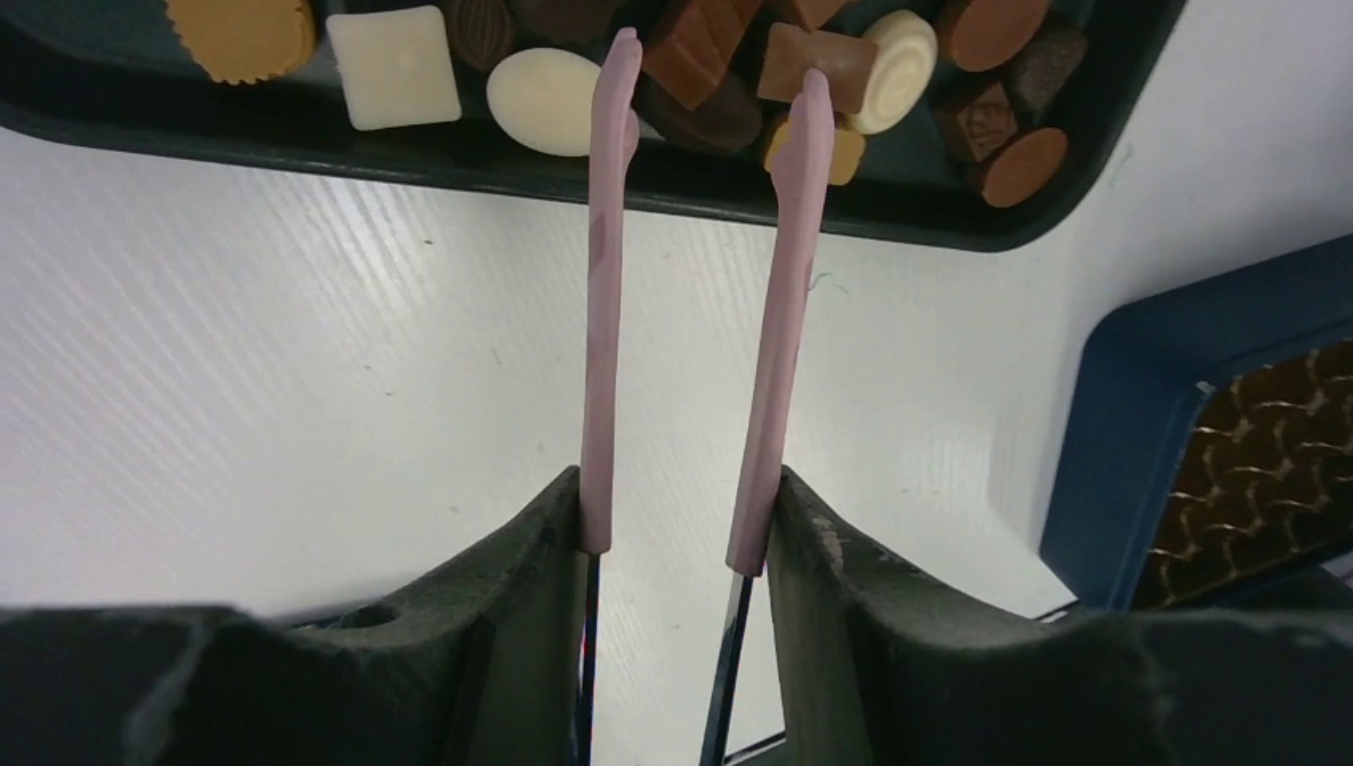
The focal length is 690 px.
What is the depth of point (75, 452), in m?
0.22
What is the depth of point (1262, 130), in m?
0.29
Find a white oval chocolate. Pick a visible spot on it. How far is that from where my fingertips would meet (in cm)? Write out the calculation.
Where the fingertips would meet: pixel (678, 471), depth ~ 14.9 cm
White oval chocolate: pixel (543, 80), depth ~ 18.4 cm
Forward = object depth - fingertip depth = 18.4 - 14.9 = 3.5 cm
Right of the fingertips ~ -3.7 cm
Down from the fingertips ~ -10.0 cm
Total distance = sqrt(forward**2 + right**2 + down**2) = sqrt(3.5**2 + (-3.7)**2 + (-10.0)**2) = 11.2 cm
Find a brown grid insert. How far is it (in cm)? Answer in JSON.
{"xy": [1261, 495], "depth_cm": 36.6}
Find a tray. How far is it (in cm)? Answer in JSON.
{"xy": [106, 86], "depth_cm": 16.4}
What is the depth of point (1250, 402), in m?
0.32
